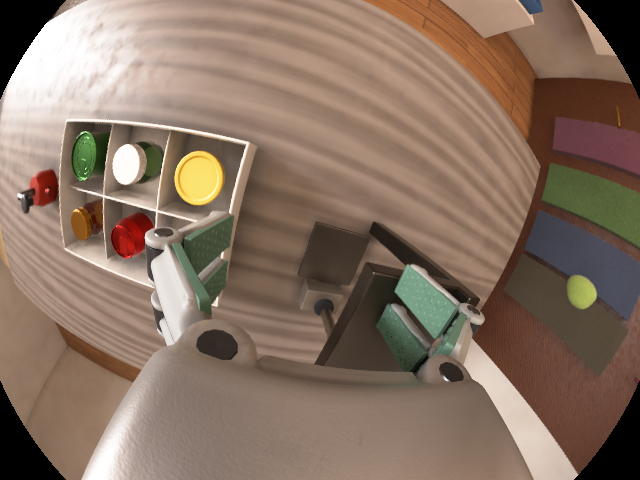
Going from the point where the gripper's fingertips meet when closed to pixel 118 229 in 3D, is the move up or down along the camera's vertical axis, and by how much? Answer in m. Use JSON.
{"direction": "up", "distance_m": 0.037}

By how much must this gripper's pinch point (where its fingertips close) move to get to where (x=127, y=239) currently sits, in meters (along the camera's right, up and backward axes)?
(-0.245, 0.024, -0.063)

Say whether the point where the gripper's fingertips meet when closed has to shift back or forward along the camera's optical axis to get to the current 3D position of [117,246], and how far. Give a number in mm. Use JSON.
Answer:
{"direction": "forward", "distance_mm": 62}

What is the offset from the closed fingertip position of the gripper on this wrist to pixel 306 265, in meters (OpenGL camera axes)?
(-0.018, -0.015, -0.184)

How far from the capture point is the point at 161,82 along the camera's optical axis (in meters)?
0.173

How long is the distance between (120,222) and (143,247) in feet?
0.157

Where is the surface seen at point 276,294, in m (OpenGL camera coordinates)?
(-0.071, -0.089, -0.330)

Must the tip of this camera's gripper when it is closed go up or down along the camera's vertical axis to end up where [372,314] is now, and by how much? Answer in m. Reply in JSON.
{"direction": "down", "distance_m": 0.027}

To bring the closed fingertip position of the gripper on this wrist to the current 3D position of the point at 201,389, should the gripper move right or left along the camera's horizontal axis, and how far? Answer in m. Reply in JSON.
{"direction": "left", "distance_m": 0.016}

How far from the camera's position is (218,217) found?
99 millimetres

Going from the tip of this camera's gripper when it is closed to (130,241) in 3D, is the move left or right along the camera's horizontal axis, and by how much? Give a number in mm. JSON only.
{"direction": "left", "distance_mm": 240}

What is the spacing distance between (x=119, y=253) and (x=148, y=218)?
6.6 cm

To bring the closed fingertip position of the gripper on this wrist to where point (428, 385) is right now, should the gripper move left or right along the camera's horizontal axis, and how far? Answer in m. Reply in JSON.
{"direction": "right", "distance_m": 0.026}

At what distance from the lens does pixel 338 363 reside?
0.148m

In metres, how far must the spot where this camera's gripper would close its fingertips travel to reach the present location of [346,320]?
0.037

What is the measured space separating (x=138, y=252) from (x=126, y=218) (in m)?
0.048

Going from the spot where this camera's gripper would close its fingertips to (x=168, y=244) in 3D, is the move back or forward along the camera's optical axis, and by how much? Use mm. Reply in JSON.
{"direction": "back", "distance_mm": 66}

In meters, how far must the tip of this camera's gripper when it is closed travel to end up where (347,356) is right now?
0.074

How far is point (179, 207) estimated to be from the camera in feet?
0.754

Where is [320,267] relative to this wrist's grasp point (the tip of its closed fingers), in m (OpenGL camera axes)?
(0.003, -0.019, -0.190)
